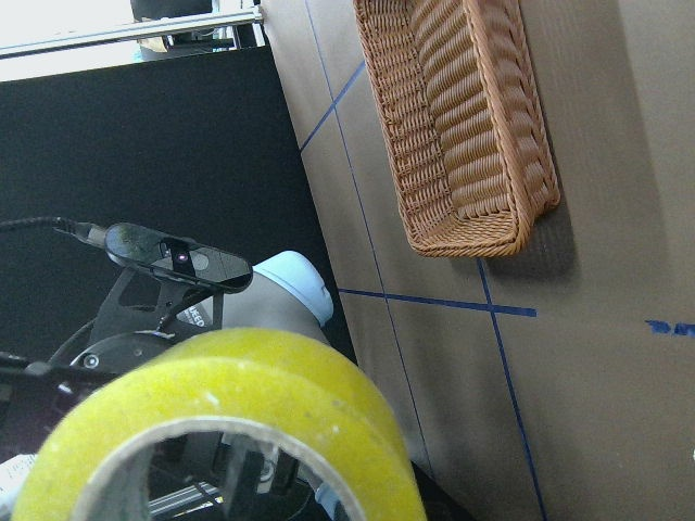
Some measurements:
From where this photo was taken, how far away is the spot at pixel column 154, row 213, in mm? about 1313 mm
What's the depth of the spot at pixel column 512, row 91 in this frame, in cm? about 44 cm
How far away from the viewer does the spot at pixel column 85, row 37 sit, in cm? about 125 cm
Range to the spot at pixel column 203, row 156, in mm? about 1349 mm
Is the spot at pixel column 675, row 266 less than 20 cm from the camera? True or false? false
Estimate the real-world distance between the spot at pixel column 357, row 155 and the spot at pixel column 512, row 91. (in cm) about 54 cm
